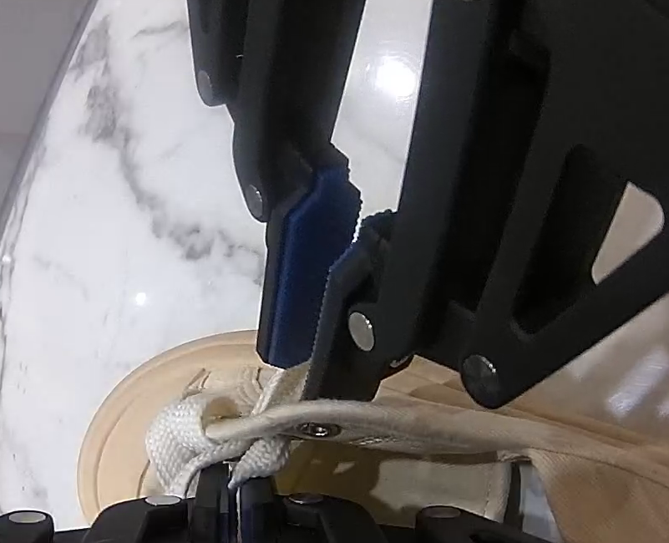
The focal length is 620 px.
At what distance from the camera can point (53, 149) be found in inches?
16.20

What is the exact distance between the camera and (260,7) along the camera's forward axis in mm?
98

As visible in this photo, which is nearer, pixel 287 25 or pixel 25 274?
pixel 287 25

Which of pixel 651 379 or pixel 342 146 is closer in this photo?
pixel 651 379

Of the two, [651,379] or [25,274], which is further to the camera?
[25,274]

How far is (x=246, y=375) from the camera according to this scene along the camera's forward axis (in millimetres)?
195

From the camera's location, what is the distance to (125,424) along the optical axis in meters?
0.205

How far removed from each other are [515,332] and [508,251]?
0.010 m

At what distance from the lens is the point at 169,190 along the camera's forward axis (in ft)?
1.064

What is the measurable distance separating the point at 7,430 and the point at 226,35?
331mm

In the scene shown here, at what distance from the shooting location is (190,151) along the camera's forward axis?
12.77 inches

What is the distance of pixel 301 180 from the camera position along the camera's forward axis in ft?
0.383

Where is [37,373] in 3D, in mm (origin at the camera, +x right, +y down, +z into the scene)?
(-178, 61, 343)

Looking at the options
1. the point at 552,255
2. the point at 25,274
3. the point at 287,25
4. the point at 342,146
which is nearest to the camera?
the point at 552,255

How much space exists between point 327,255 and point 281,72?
0.131 ft

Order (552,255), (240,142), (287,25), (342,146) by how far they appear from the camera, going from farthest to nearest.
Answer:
(342,146) → (240,142) → (287,25) → (552,255)

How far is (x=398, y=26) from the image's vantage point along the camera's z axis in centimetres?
27.4

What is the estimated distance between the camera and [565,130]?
0.060 meters

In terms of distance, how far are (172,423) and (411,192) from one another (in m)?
0.115

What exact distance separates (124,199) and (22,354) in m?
0.122

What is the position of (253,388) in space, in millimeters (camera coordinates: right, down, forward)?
(-25, 36, 191)

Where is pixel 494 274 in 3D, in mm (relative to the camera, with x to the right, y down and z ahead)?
(20, 0, 75)
